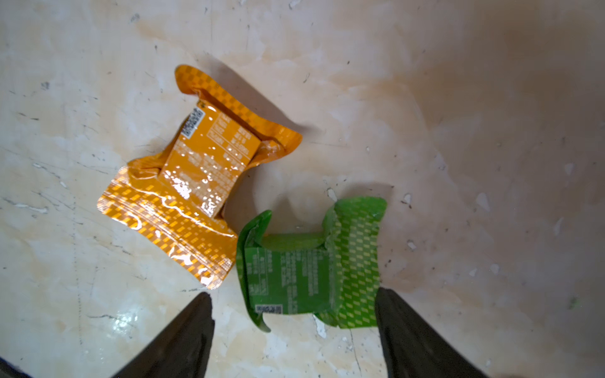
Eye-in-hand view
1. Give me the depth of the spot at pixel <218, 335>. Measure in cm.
About 12.6 cm.
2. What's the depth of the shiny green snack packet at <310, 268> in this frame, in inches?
3.9 in.
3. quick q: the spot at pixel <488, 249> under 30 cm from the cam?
Yes
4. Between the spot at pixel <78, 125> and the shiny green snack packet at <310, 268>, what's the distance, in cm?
Just about 13.9 cm.
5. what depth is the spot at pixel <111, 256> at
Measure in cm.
It's 12.2 cm away.
